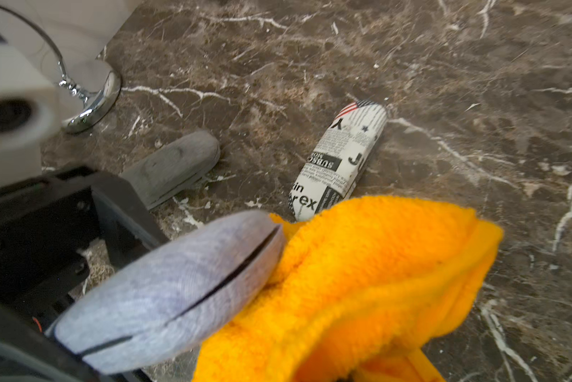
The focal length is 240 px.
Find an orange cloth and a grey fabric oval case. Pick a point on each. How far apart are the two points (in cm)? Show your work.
Orange cloth: at (409, 257), depth ≈ 8.0 cm
Grey fabric oval case: at (166, 301), depth ≈ 7.2 cm
Difference across the image ≈ 7.7 cm
Depth difference = 8.0 − 7.2 = 0.8 cm
Straight-line distance = √(difference across the image² + depth difference²) = √(7.7² + 0.8²) = 7.7 cm
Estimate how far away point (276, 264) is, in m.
0.092
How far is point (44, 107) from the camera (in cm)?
10.2
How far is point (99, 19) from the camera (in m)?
0.528
